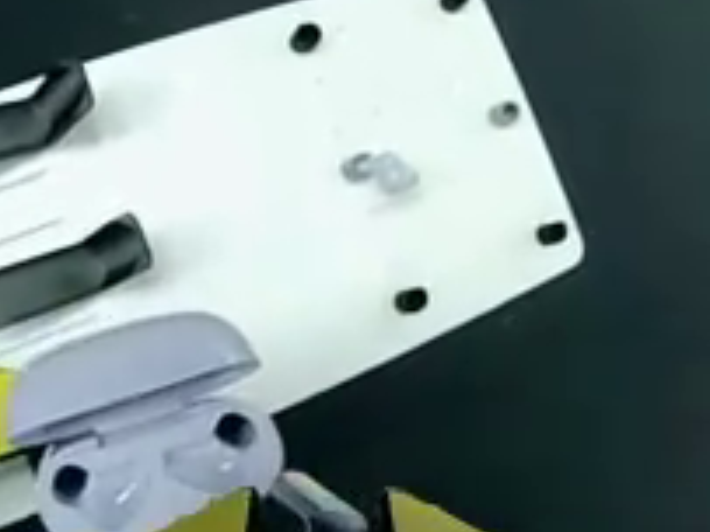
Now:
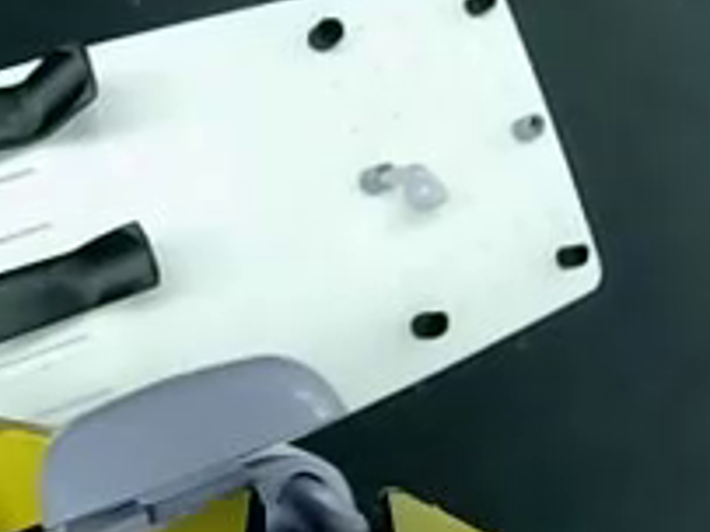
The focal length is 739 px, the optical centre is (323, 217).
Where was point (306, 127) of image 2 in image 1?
[290, 122]
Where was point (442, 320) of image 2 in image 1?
[422, 296]
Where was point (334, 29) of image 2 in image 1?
[312, 32]
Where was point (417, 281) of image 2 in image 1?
[399, 261]
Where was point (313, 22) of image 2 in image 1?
[292, 27]
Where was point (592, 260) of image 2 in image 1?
[572, 237]
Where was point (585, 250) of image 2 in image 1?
[565, 227]
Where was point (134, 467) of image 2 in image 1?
[84, 390]
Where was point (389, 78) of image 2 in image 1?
[369, 74]
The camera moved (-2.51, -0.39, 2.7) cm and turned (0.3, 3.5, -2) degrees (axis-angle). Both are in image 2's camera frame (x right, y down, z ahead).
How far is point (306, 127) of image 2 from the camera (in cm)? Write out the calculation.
In image 1: (290, 122)
Lens distortion: small
Corrected for the turn = (290, 122) rotated by (-0.3, -3.5, 2) degrees = (248, 124)
Disparity in x = 248 - 306 = -58 px
Pixels from centre = 248 - 323 = -75 px
Depth = (focal length * move right - pixels from centre * move ahead) / disparity = (739 * (-2.51) - (-75) * 2.7) / (-58) = (-1854.89 - (-202.5)) / (-58) = -1652.39 / (-58) = 28.5 cm
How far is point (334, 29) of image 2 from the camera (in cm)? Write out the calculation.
In image 1: (312, 32)
Lens distortion: small
Corrected for the turn = (312, 32) rotated by (-0.3, -3.5, 2) degrees = (273, 35)
Disparity in x = 273 - 334 = -61 px
Pixels from centre = 273 - 323 = -50 px
Depth = (focal length * move right - pixels from centre * move ahead) / disparity = (739 * (-2.51) - (-50) * 2.7) / (-61) = (-1854.89 - (-135)) / (-61) = -1719.89 / (-61) = 28.2 cm
